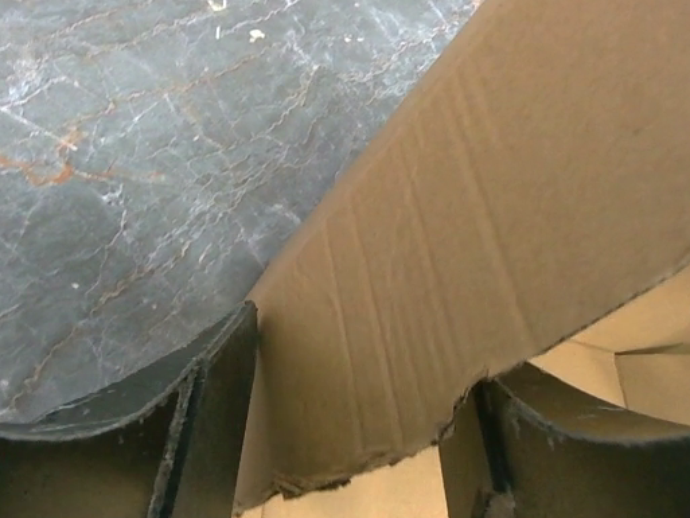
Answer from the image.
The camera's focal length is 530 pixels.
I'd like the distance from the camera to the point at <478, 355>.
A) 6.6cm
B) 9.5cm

B)

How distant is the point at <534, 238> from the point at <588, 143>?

1.7cm

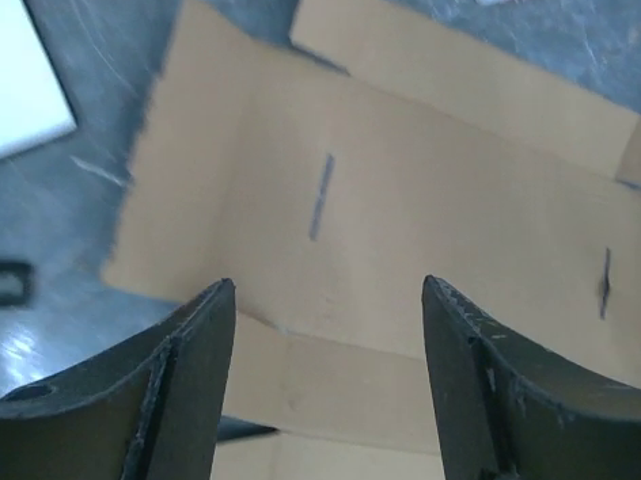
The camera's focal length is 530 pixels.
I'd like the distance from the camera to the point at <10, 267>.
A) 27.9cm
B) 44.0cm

A)

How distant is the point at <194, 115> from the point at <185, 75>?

2.4cm

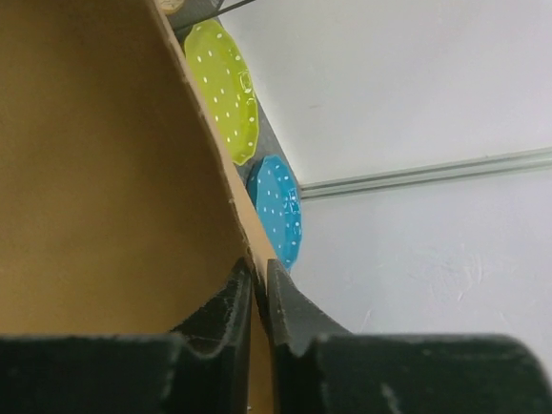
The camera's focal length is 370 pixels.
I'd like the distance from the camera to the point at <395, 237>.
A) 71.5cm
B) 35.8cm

A)

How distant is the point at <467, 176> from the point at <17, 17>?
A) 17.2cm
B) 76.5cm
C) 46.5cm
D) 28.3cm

B)

